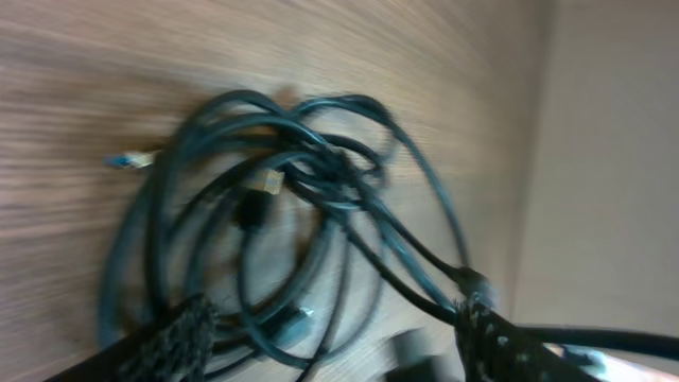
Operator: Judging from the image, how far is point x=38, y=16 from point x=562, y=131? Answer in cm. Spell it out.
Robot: Eighty-eight centimetres
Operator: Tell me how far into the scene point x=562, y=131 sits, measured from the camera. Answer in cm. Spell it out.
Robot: Seventy-six centimetres
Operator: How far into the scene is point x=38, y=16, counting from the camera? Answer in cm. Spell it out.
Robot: Ten centimetres
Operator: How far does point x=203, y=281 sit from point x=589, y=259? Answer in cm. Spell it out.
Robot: Eighty-six centimetres
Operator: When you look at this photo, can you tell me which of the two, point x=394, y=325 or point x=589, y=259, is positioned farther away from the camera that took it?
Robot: Point x=589, y=259
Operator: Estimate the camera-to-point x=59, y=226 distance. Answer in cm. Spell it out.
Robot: Eleven centimetres
